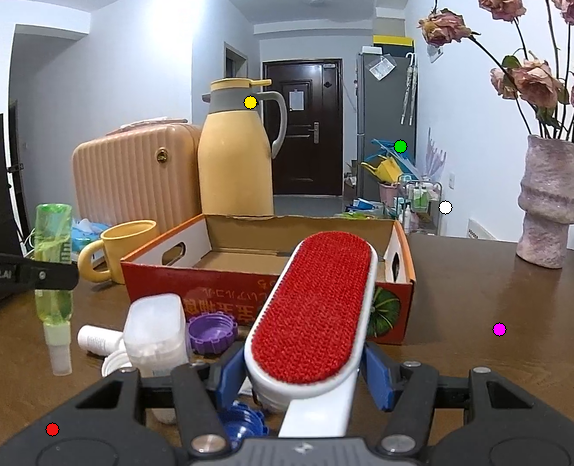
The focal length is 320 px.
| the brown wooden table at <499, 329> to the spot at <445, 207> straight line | 1.73 m |
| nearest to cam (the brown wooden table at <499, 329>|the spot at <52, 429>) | The spot at <52, 429> |
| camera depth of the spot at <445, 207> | 1.84 m |
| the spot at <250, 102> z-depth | 0.55 m |
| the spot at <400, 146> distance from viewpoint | 2.49 m |
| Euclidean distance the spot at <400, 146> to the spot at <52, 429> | 2.74 m |
